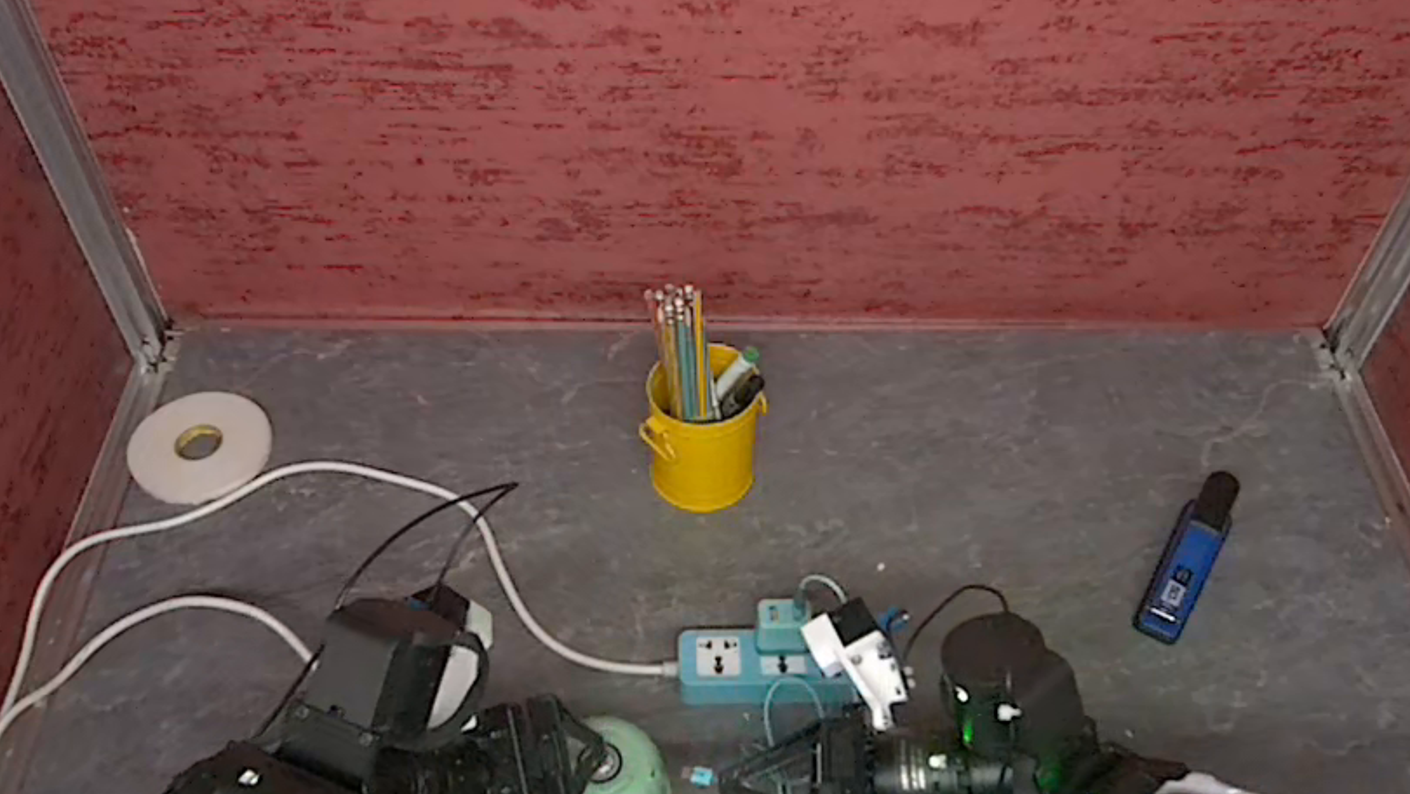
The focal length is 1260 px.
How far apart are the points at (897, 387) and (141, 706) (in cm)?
70.3
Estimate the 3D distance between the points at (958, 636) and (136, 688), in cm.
65.1
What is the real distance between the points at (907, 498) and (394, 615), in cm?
57.0
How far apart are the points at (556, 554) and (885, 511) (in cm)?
28.9
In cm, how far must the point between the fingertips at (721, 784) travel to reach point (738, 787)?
1.5
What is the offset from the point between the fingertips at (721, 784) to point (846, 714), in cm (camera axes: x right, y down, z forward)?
7.2, -5.6, -5.7
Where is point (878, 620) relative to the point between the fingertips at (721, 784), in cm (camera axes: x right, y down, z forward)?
10.1, -10.2, 1.4
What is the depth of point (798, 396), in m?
1.189
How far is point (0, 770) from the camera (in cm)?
98.6
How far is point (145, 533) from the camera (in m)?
1.077
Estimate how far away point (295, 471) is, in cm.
111.0
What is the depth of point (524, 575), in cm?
105.2
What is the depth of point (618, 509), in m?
1.105
